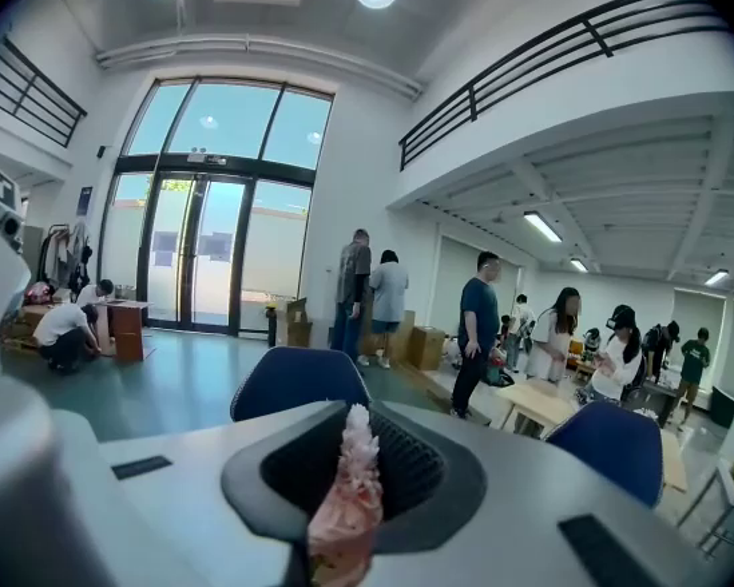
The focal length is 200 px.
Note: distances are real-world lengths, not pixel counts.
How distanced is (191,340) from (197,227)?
168.5 cm

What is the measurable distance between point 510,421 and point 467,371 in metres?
1.076

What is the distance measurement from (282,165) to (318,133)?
2.890 ft

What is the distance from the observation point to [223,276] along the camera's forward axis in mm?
2714

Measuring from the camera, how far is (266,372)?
1.938ft

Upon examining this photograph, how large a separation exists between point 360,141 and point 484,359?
371.1 cm

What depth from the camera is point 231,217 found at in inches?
105.06

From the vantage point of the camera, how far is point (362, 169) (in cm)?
311.7

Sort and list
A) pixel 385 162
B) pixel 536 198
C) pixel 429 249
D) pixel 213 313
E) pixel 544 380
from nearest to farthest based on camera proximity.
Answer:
pixel 544 380 < pixel 536 198 < pixel 213 313 < pixel 385 162 < pixel 429 249

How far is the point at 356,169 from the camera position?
3.082m

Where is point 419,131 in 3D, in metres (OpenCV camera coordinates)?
(0.882, -2.732, 2.875)

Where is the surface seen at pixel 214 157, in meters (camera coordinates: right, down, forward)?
(-2.331, -2.159, 2.355)

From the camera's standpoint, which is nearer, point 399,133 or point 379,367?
point 379,367

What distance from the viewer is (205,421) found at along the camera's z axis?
107.7 cm

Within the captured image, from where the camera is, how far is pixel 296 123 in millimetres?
2767

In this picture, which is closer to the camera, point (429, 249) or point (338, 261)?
point (338, 261)

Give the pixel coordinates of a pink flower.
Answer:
[341,511]

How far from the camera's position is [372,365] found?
2716mm
